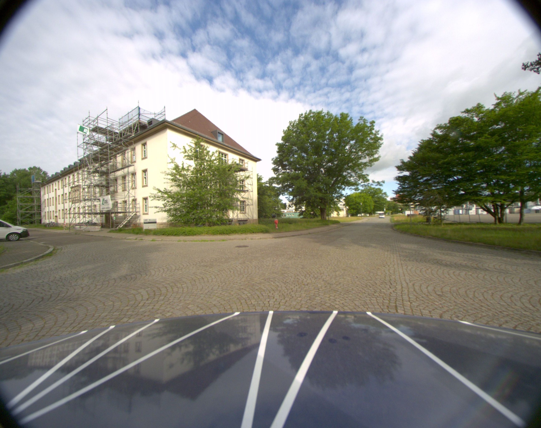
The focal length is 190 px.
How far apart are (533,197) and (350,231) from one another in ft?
45.6

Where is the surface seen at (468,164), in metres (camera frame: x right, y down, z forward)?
(17.14, -4.51, 16.56)

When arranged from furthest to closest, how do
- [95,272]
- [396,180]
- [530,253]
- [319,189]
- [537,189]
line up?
1. [319,189]
2. [396,180]
3. [537,189]
4. [530,253]
5. [95,272]

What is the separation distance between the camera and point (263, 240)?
14643 mm

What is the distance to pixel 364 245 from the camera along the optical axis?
419 inches

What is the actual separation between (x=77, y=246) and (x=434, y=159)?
30769 millimetres

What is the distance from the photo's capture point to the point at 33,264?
26.6 feet

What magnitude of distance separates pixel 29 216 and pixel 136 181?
68872mm

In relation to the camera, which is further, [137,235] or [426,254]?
[137,235]

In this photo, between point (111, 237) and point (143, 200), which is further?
point (143, 200)

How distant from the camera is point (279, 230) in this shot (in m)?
17.5

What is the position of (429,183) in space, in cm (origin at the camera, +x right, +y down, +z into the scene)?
(1826, -380, 2197)

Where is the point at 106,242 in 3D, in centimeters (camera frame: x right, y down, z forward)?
(-1248, 200, 1437)

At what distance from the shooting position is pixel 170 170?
21240 millimetres

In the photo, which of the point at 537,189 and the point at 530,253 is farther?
the point at 537,189

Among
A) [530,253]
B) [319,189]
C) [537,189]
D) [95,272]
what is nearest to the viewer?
[95,272]

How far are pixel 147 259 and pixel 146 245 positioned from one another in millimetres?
5551

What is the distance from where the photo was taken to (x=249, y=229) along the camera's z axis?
16311mm

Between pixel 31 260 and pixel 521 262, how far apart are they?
64.7 ft

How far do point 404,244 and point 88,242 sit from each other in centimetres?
2206

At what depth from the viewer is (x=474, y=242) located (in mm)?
10174

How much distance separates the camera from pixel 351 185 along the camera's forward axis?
31.2 metres

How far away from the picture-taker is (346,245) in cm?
1059
